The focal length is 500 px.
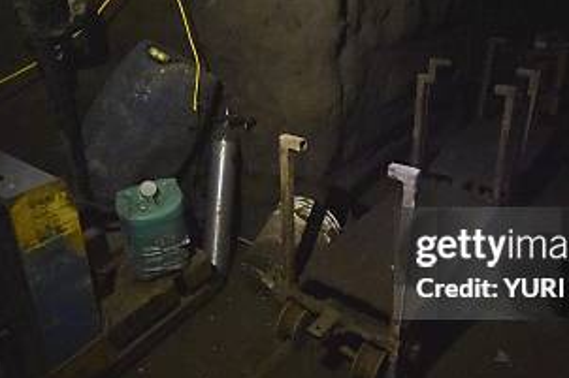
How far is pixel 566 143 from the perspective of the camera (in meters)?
6.37

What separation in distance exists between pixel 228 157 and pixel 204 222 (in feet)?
2.31

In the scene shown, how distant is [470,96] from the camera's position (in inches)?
267

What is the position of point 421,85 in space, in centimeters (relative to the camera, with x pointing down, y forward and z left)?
(-95, 436, -123)

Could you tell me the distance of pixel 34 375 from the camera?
3.20 metres

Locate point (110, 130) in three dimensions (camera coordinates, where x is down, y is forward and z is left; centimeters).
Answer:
(-54, 440, 155)

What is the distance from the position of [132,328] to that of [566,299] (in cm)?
336

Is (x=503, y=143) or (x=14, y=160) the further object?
(x=503, y=143)

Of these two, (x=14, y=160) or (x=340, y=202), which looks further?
(x=340, y=202)

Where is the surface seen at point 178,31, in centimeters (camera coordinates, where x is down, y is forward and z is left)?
(-158, 477, 105)

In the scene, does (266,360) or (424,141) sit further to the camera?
(424,141)

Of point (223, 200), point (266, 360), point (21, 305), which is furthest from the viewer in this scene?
point (223, 200)

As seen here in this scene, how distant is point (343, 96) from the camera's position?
4499 mm

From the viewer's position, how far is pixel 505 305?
13.4ft

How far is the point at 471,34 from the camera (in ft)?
21.1

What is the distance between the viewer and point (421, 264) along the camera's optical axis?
3790 millimetres

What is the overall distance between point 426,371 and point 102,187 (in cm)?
303

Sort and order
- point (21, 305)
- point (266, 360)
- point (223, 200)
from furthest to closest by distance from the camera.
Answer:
point (223, 200), point (266, 360), point (21, 305)

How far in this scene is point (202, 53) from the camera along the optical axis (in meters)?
4.85

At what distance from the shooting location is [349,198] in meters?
4.78

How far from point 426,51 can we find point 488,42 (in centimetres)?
131

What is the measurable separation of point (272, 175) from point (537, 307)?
100 inches

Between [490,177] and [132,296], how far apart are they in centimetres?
333
